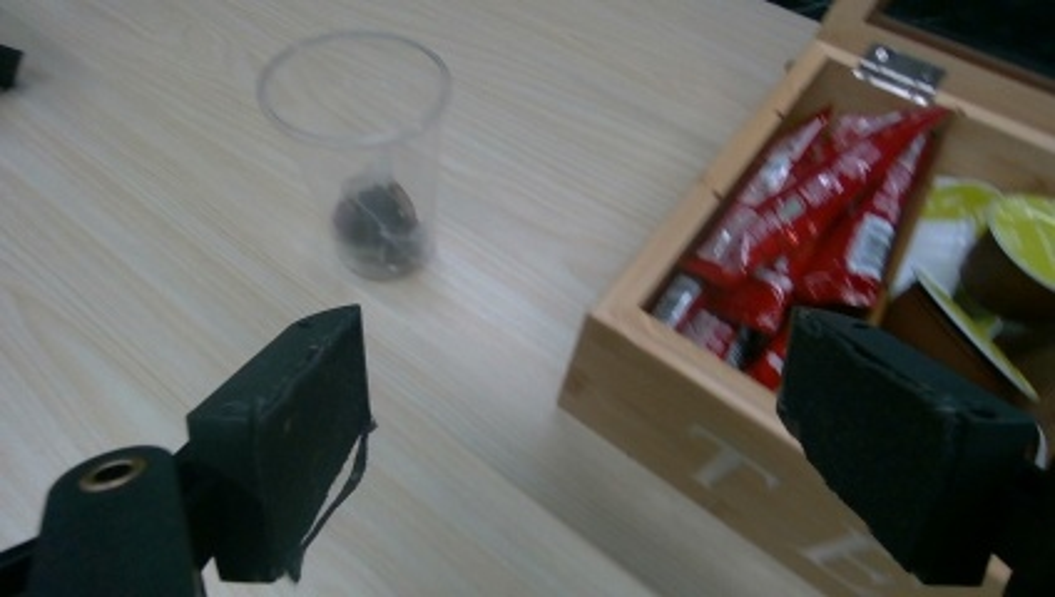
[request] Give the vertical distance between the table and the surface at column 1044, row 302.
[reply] 7.5 centimetres
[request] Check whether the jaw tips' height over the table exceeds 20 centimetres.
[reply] no
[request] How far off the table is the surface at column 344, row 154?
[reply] 8.7 centimetres
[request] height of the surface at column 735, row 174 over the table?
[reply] 7.5 centimetres
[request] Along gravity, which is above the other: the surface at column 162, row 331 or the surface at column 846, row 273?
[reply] the surface at column 846, row 273
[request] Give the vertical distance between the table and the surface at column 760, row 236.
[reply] 7.7 centimetres
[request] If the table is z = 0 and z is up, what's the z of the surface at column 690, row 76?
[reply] 0.0 centimetres
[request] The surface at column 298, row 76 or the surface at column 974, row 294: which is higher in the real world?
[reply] the surface at column 298, row 76
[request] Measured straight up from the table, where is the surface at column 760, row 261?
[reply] 7.1 centimetres
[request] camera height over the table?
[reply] 22.0 centimetres
